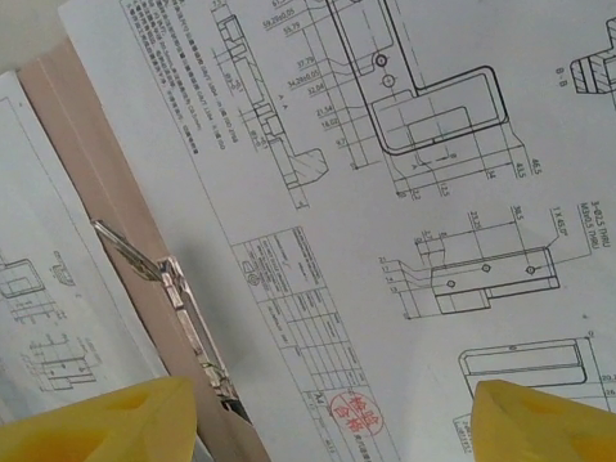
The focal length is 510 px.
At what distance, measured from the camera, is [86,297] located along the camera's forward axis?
0.920 feet

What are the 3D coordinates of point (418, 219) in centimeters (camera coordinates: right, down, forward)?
(3.8, -0.4, 17.3)

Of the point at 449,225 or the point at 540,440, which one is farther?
the point at 449,225

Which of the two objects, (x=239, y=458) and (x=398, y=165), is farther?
(x=239, y=458)

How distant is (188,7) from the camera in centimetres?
18.1

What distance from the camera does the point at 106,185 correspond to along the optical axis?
0.780 ft

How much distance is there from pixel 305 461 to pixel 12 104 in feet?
0.737

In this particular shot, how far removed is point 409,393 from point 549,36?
0.140 meters

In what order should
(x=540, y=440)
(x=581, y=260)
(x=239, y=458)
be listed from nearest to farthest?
(x=540, y=440)
(x=581, y=260)
(x=239, y=458)

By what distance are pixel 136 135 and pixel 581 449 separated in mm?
197

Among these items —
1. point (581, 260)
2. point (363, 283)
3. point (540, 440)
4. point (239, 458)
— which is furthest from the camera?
point (239, 458)

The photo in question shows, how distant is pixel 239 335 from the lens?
0.774 feet

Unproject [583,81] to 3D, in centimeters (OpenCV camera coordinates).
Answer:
(7.6, -4.1, 13.5)

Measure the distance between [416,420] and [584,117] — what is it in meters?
0.135

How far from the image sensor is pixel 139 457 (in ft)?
0.233

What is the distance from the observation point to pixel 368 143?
0.170 meters

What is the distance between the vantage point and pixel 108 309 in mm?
275

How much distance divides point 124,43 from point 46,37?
0.044 meters

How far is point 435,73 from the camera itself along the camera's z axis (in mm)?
152

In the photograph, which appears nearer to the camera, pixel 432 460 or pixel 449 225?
pixel 449 225

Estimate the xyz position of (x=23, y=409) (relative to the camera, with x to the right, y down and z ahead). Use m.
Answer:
(-0.206, 0.130, 0.375)

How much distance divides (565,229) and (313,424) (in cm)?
14.7

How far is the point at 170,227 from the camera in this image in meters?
0.228
